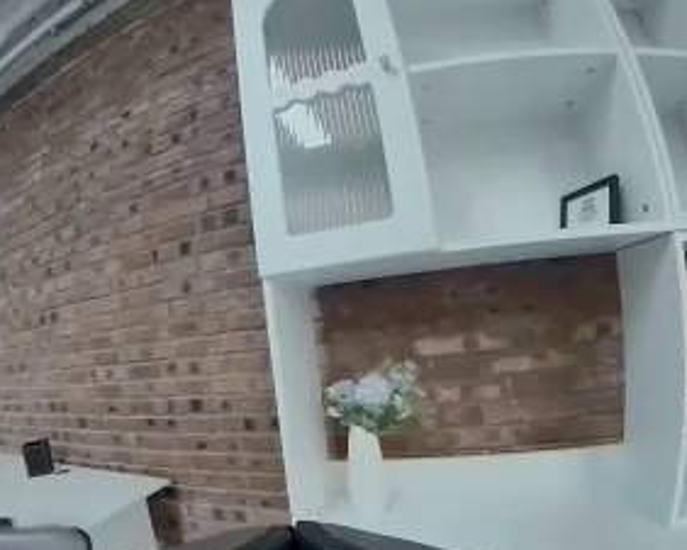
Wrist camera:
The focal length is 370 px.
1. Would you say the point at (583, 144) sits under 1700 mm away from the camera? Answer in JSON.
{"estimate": true}
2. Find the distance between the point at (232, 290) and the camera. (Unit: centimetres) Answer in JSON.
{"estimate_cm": 97.0}
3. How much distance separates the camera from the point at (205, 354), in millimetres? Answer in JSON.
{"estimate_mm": 971}
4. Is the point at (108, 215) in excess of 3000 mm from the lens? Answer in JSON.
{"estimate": false}
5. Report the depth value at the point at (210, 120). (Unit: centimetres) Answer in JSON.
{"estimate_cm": 102.8}
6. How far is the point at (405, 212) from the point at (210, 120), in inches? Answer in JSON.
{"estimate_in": 29.7}
